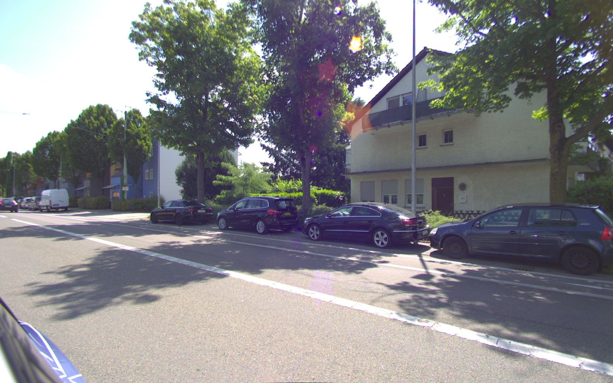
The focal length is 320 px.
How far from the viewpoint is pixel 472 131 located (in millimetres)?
17357

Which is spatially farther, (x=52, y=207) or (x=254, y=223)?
(x=52, y=207)

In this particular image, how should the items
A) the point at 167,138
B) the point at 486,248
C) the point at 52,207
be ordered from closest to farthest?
the point at 486,248 → the point at 167,138 → the point at 52,207

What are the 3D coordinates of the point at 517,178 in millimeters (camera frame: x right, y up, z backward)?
(10656, 566, -15719)

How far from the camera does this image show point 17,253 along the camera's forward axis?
8366 mm

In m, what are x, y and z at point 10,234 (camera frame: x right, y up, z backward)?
(-11.64, -1.72, -12.75)

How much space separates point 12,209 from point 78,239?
1127 inches

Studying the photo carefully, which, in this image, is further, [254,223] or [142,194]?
[142,194]

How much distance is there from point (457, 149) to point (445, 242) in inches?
426

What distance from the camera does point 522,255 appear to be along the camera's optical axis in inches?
293

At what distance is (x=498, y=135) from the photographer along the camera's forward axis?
647 inches

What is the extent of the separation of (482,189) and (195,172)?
71.6 feet

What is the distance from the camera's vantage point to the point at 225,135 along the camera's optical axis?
884 inches

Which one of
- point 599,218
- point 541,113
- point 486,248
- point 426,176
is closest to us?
point 599,218

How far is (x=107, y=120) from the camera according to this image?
41843 mm

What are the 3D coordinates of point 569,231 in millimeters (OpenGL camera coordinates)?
(5839, -876, -6947)

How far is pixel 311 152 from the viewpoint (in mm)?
15802

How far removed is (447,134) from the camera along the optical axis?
20.5 meters

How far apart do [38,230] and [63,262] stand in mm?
10154

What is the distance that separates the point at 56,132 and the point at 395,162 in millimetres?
61389

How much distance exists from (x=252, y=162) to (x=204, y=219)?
892 centimetres

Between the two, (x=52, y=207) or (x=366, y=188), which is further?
(x=52, y=207)

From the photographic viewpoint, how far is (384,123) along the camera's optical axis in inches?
784
